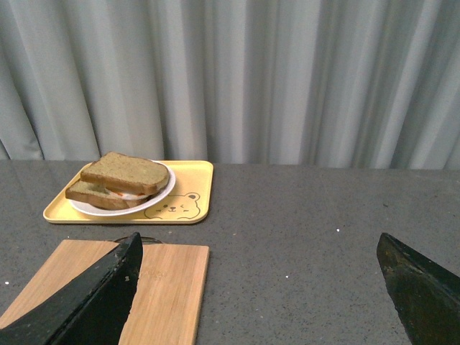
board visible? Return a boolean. true
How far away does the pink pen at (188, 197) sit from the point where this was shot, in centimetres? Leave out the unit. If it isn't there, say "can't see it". can't see it
